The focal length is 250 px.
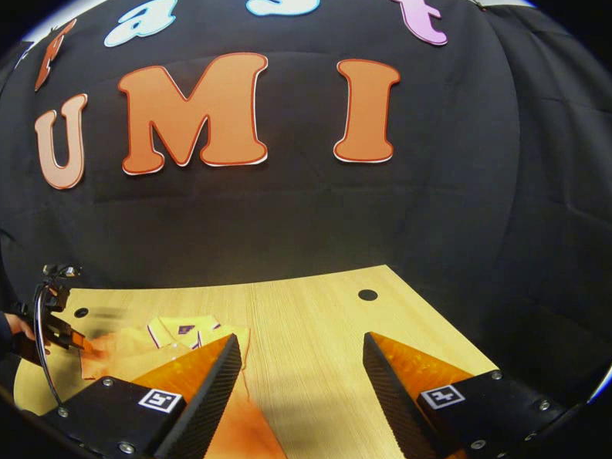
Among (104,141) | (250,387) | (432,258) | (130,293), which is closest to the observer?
(250,387)

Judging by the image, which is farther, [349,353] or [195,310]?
[195,310]

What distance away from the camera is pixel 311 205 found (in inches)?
22.93

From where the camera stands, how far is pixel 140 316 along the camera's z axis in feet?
1.55

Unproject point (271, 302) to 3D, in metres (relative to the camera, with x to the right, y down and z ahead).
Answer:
(-0.085, 0.203, 0.584)

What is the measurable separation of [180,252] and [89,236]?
0.29 meters

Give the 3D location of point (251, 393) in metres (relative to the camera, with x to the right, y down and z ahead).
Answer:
(-0.083, 0.297, 0.307)

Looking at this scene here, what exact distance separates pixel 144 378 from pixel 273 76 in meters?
0.55

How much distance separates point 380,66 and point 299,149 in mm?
306

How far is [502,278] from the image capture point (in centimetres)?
54.2

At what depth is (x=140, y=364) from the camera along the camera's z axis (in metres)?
0.32

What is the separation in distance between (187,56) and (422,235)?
0.82 m

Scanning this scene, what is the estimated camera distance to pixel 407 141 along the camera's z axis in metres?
0.54

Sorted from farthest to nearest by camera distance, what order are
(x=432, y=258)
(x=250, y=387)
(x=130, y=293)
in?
(x=432, y=258), (x=130, y=293), (x=250, y=387)

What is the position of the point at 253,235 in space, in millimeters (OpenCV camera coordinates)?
(-127, 17, 592)

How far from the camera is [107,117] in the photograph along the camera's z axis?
1.216 ft

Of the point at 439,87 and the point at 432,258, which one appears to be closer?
the point at 439,87

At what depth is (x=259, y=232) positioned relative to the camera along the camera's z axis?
0.59m

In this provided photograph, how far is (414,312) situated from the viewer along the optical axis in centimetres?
51.8

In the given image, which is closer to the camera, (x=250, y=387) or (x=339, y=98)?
(x=250, y=387)

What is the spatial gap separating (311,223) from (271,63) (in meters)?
0.43

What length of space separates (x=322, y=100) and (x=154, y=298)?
694 millimetres

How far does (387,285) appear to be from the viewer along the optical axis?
0.64 meters
